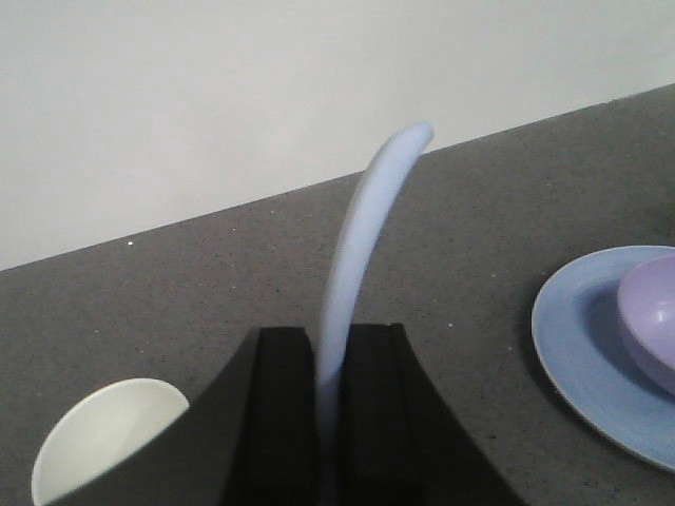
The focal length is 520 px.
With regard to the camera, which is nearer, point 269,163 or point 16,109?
point 16,109

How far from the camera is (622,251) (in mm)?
484

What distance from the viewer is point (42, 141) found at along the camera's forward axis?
575 millimetres

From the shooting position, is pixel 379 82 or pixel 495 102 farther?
pixel 495 102

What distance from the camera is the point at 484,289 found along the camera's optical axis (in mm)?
512

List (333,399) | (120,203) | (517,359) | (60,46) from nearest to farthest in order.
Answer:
(333,399) → (517,359) → (60,46) → (120,203)

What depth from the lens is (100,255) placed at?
0.646 m

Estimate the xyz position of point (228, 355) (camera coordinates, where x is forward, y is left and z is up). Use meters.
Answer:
(0.495, 0.095, -0.120)

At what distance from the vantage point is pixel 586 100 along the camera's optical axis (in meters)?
0.745

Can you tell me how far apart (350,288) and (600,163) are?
63.5 cm

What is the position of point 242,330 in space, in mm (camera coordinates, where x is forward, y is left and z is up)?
(516, 86, -100)

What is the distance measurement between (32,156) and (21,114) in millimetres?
50

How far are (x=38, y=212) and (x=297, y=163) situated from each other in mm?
319

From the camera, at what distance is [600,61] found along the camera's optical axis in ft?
2.336

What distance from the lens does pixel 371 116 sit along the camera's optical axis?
26.27 inches

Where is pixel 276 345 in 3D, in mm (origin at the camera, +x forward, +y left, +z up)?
(109, 11, -24)

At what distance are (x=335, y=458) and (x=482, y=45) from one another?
2.149 feet

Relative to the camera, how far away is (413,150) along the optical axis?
0.375 ft

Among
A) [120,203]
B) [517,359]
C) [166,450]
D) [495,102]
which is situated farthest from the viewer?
[495,102]

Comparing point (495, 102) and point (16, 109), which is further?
point (495, 102)

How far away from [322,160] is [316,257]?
0.523 ft

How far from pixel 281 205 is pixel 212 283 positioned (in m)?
0.151

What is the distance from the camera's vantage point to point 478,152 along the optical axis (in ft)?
2.311
